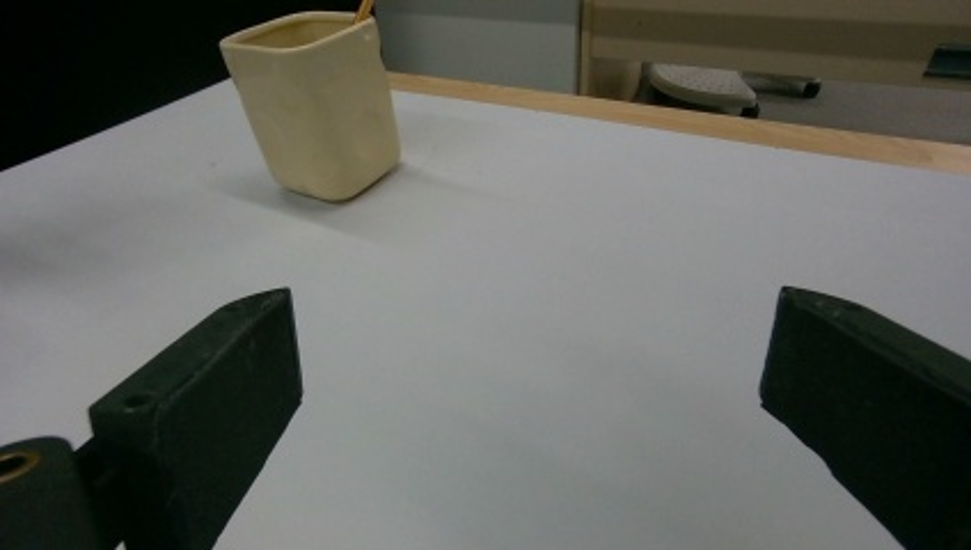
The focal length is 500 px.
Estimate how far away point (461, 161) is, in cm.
39.6
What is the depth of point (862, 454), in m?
0.07
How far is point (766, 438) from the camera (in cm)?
19.5
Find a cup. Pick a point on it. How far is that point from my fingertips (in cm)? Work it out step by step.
Where the fingertips would meet: pixel (523, 303), depth ~ 11.2 cm
Cup: pixel (305, 65), depth ~ 29.3 cm
Ahead = object depth - fingertip depth = 29.3 - 11.2 = 18.1 cm
Right of the fingertips ~ -11.5 cm
Down from the fingertips ~ -13.0 cm
Total distance = sqrt(ahead**2 + right**2 + down**2) = sqrt(18.1**2 + (-11.5)**2 + (-13.0)**2) = 25.1 cm
